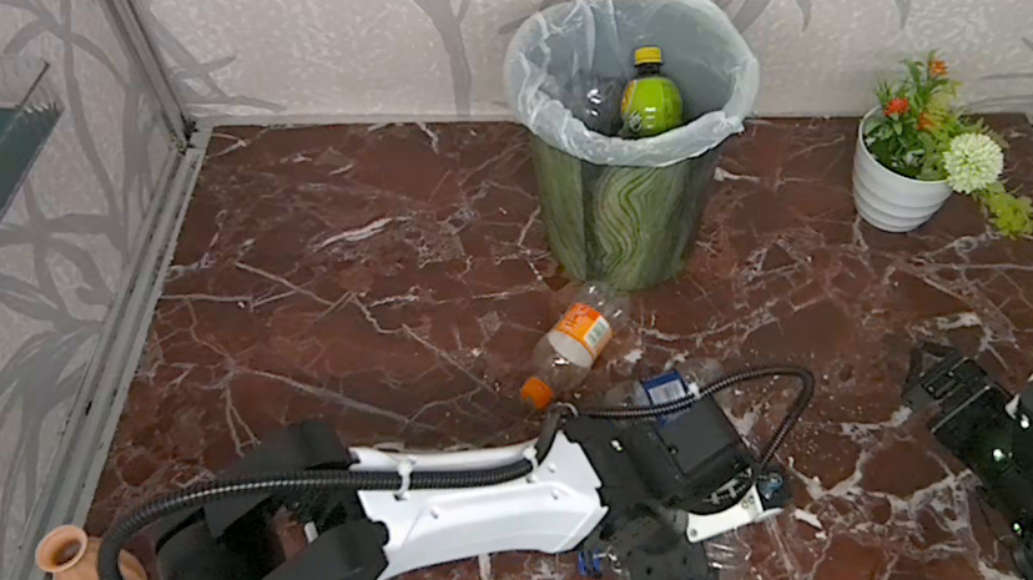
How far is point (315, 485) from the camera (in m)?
0.51
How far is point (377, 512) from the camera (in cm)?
47.6
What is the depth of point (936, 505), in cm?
90.1
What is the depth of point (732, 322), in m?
1.04
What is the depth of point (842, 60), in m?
1.21
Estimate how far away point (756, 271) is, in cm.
108.6
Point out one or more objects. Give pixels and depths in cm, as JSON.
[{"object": "white pot with flowers", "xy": [918, 145], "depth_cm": 102.9}, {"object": "green wood-pattern trash bin", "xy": [620, 230], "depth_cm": 96.2}]
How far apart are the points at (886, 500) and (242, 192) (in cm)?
83.0
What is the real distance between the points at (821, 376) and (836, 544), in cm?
18.0
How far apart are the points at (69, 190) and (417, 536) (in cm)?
75.7
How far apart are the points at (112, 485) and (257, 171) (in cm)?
42.3
